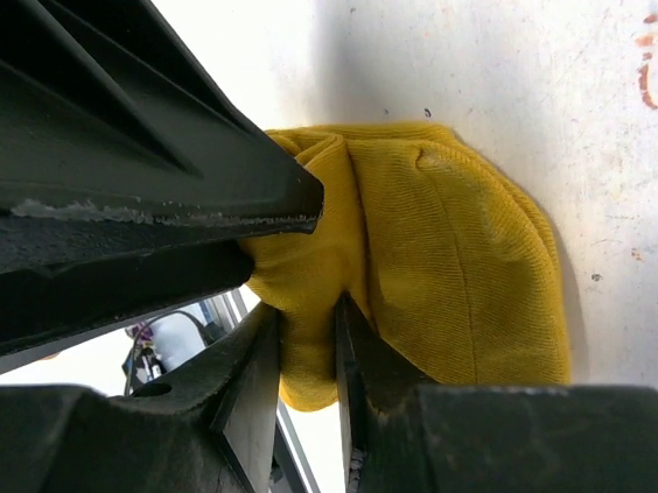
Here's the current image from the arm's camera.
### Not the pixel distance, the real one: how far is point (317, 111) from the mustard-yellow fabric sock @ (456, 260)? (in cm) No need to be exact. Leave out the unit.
6

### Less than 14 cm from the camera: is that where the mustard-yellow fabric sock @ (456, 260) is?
Yes.

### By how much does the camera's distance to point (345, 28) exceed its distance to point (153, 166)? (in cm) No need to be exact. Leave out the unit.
4

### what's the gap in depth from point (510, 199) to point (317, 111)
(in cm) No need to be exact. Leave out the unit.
4

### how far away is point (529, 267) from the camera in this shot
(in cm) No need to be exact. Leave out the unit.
10

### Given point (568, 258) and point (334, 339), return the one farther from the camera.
point (334, 339)

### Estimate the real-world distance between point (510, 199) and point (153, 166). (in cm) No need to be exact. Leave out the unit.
7

